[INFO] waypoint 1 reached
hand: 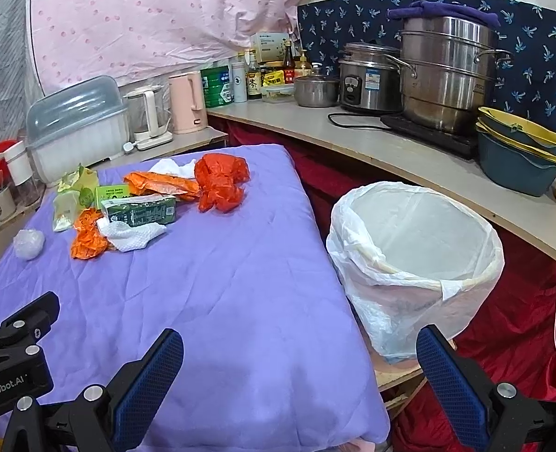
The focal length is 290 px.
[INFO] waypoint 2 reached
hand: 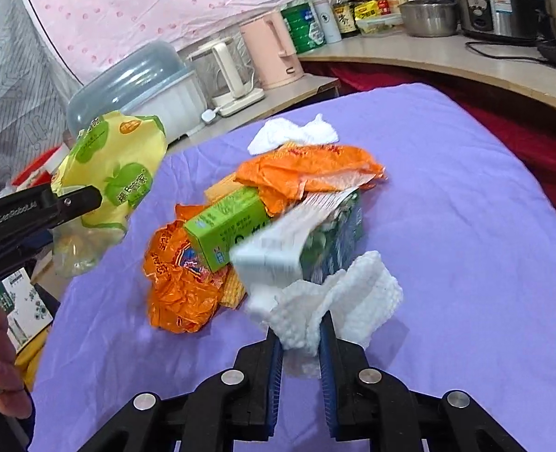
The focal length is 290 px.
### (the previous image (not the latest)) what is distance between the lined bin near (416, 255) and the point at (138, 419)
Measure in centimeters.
53.1 cm

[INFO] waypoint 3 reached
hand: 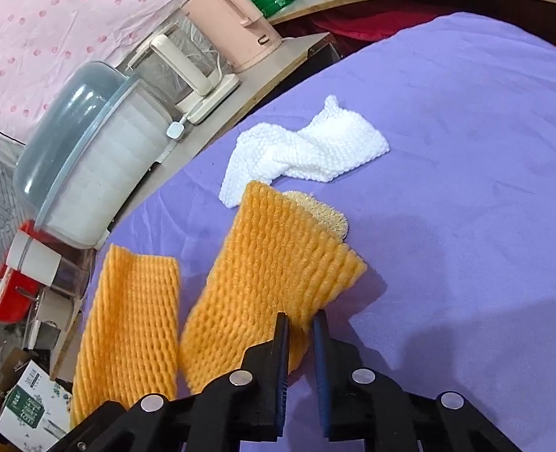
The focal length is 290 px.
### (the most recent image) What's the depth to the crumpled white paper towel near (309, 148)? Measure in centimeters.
19.1 cm

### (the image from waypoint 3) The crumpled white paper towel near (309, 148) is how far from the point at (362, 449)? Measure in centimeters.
17.8 cm

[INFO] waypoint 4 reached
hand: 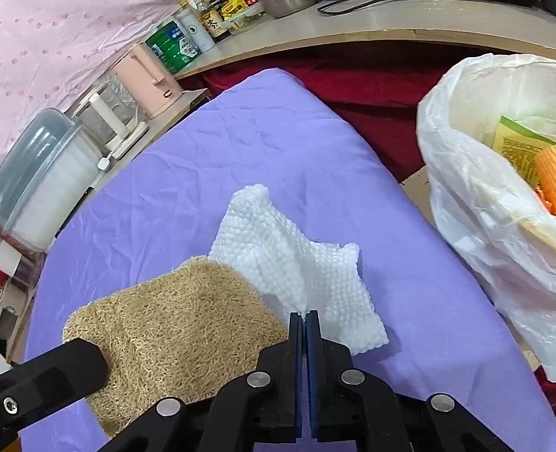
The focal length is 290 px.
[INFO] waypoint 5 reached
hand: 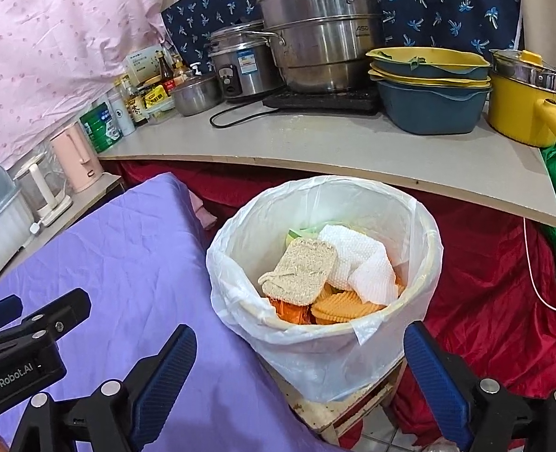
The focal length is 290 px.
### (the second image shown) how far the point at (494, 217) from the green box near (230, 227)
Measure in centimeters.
22.7 cm

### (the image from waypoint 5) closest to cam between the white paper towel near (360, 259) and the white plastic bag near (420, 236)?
The white plastic bag

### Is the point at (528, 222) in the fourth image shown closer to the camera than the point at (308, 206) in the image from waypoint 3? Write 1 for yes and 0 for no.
1

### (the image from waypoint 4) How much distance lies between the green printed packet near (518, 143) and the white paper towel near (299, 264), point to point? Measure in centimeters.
24.6 cm

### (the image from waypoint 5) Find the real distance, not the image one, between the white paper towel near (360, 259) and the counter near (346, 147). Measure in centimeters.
19.5 cm

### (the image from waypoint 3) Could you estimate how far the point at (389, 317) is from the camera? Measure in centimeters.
11.7 cm

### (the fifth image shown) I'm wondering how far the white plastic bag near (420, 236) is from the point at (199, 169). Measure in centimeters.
60.2 cm

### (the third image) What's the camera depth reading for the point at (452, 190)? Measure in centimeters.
13.0 cm

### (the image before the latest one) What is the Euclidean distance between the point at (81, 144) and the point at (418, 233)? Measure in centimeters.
86.1 cm

